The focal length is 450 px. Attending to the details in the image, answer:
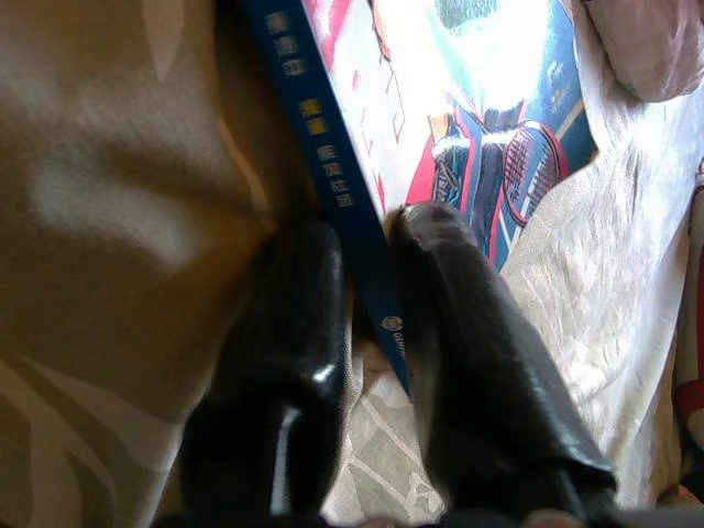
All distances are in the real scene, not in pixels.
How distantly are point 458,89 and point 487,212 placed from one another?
0.04 metres

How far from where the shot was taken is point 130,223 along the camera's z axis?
0.226ft

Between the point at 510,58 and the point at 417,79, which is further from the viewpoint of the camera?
the point at 510,58

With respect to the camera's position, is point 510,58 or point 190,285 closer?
point 190,285

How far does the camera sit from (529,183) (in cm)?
16.2

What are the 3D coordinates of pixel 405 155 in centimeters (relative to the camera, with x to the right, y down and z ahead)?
(1.3, -2.5, 10.4)

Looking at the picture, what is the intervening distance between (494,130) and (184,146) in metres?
0.10

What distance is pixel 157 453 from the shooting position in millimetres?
80

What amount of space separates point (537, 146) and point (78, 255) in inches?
6.05

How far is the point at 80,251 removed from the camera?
6.5 cm

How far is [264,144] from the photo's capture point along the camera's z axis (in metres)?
0.08

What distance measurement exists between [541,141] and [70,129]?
155 millimetres

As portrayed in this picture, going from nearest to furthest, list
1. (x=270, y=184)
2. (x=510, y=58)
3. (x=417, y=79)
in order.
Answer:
(x=270, y=184) → (x=417, y=79) → (x=510, y=58)

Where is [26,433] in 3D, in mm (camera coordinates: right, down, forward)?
(-52, 28, 71)

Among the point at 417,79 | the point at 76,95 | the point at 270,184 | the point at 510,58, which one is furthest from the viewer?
the point at 510,58

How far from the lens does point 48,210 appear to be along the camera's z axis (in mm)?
61

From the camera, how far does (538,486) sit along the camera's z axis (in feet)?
0.20

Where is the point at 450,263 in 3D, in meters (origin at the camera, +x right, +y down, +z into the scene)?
(0.016, 0.000, 0.070)

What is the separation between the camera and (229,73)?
0.07m

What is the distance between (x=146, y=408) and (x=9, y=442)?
0.02 meters

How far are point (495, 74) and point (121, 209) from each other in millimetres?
117

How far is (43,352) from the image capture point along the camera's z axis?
0.07 m

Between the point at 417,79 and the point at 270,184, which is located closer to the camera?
the point at 270,184
